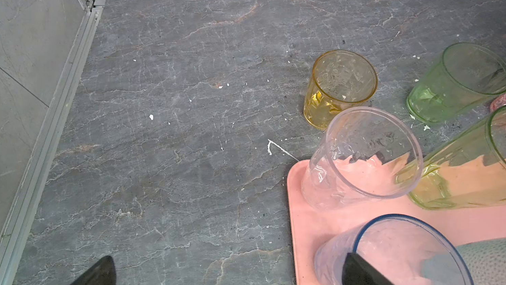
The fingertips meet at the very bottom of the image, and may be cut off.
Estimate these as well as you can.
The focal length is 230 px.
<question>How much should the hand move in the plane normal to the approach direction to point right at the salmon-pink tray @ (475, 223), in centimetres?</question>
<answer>Right 33.4 centimetres / down 14.3 centimetres.</answer>
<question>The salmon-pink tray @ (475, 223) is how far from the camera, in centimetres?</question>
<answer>Around 30.7 centimetres.</answer>
